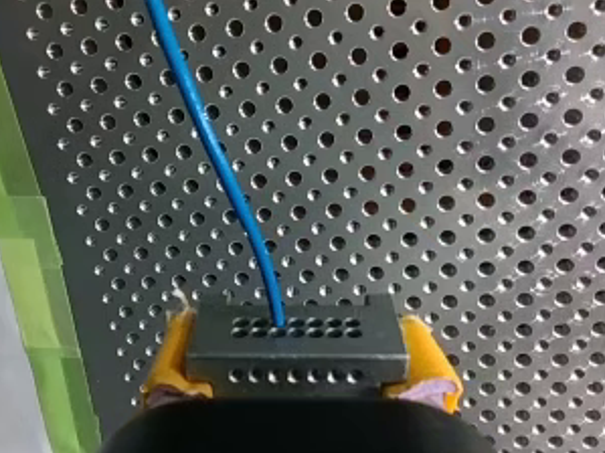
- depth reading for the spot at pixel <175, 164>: 34.1 centimeters.
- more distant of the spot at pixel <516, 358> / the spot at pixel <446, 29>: The spot at pixel <516, 358>.
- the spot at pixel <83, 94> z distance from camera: 33.3 centimeters.
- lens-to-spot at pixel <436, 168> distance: 32.2 centimeters.
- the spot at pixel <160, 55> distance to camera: 31.9 centimeters.
